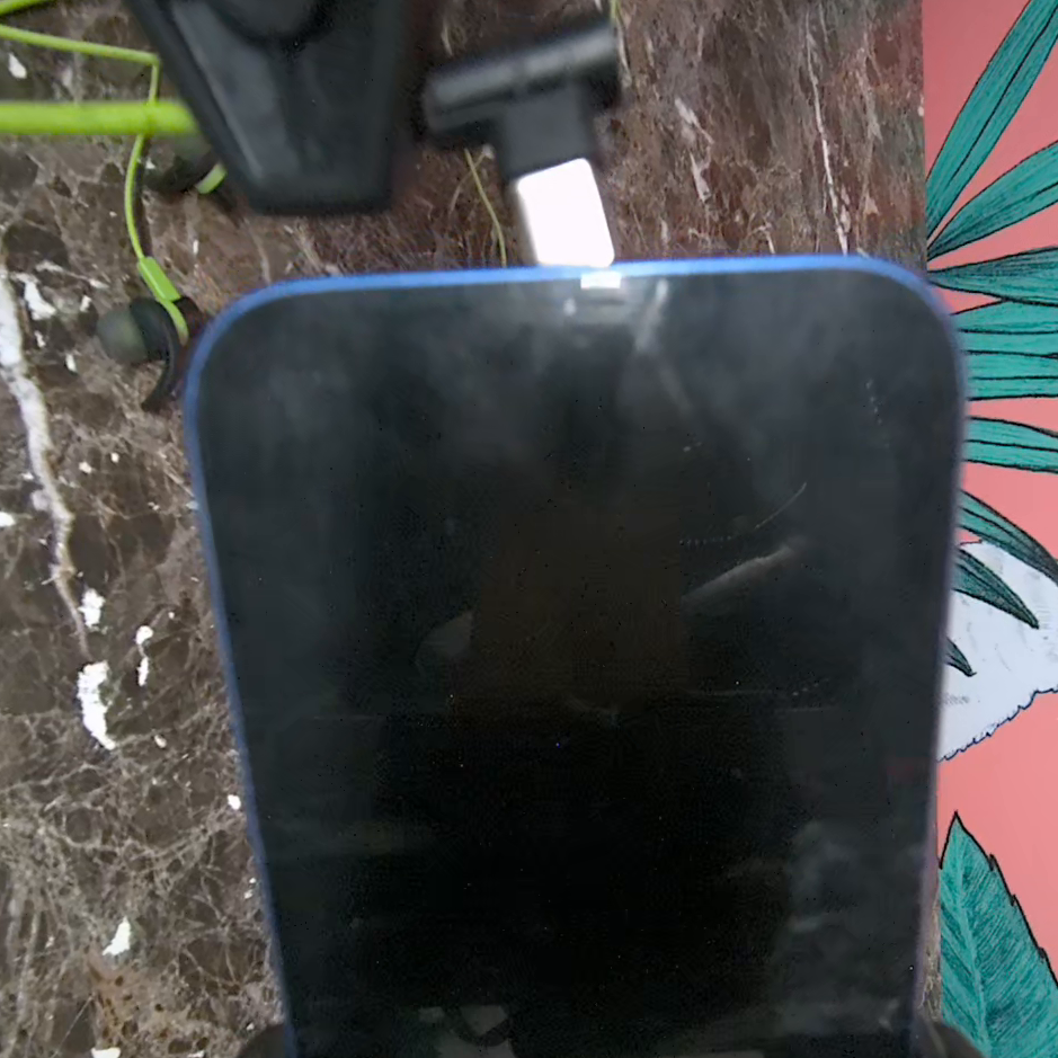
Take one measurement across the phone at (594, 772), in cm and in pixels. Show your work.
Actual size ~ 6.9 cm
Edges: (246, 774), (932, 771)
Apparent size = sqrt((932 - 246)**2 + (774 - 771)**2) = 686 px
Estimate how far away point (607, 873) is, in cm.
7.9
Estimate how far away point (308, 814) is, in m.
0.076
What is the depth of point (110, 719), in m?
0.199
